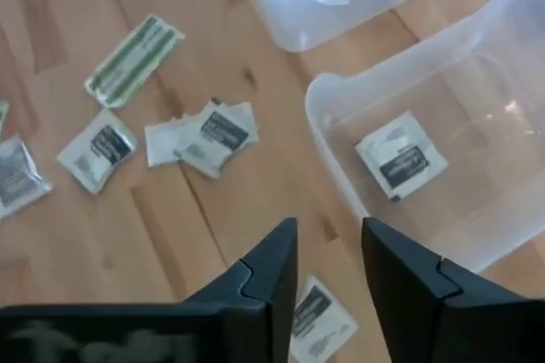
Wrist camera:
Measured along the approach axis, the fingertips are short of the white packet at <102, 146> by 16.2 centimeters.
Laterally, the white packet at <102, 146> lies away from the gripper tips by 17.6 centimeters left.
